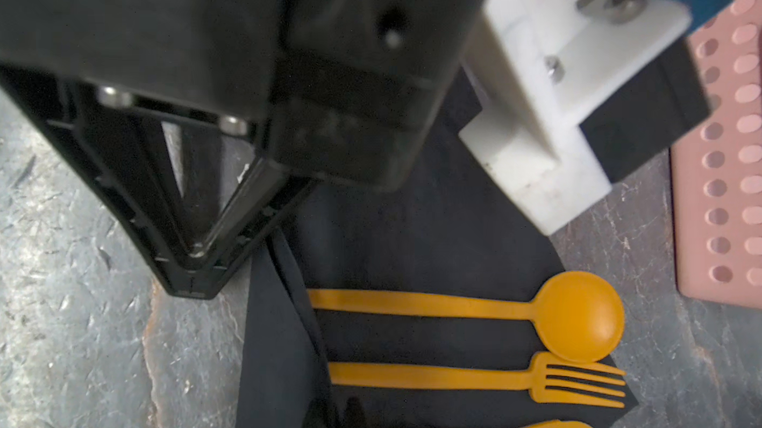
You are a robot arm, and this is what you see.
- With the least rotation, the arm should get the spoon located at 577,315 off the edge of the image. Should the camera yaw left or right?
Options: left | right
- left
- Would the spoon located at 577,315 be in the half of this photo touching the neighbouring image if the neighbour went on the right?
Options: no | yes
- yes
